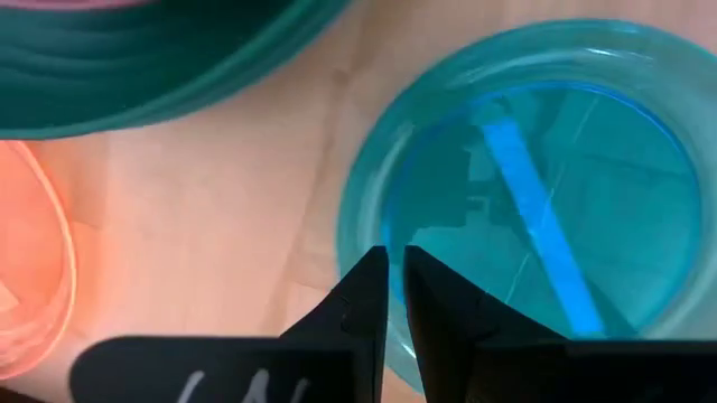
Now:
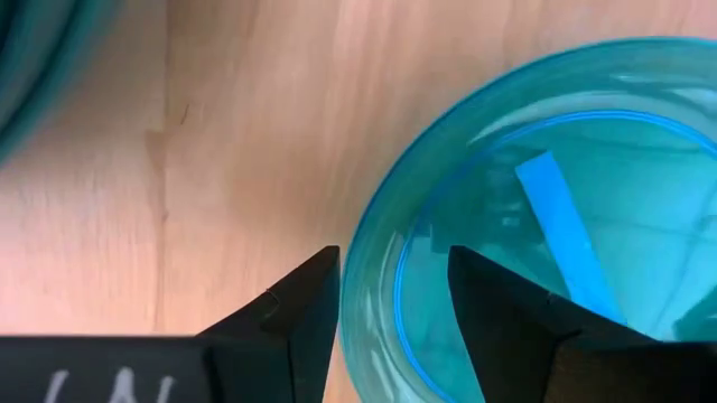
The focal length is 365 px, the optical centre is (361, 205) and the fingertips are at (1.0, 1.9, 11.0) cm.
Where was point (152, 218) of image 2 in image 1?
[319, 143]
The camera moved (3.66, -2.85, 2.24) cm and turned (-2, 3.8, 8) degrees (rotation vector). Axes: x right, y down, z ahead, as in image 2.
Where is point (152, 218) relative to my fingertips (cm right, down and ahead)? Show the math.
In image 1: (319, 143)
Lens distortion: small
Without the rotation = (319, 143) rotated by (2, -3.8, -8) degrees = (285, 137)
Disparity in x = 285 - 152 = 133 px
Pixels from centre = 285 - 361 = -76 px
Depth = (focal length × move right - pixels from centre × move ahead) / disparity = (365 × 3.66 - (-76) × 2.24) / 133 = (1335.9 - (-170.24)) / 133 = 1506.14 / 133 = 11.3 cm
Right of the camera = (x - centre x) × depth / focal length = (152 - 361) × 11.3 / 365 = -6.5 cm
Down from the camera = (y - centre y) × depth / focal length = (218 - 205) × 11.3 / 365 = 0.4 cm
From the fingertips = (right, down, depth) - fingertips = (-6.5, 0.4, 11.3) - (1.0, 1.9, 11.0) = (-7.5, -1.5, 0.3) cm
Would the fingertips close on that exact spot? no
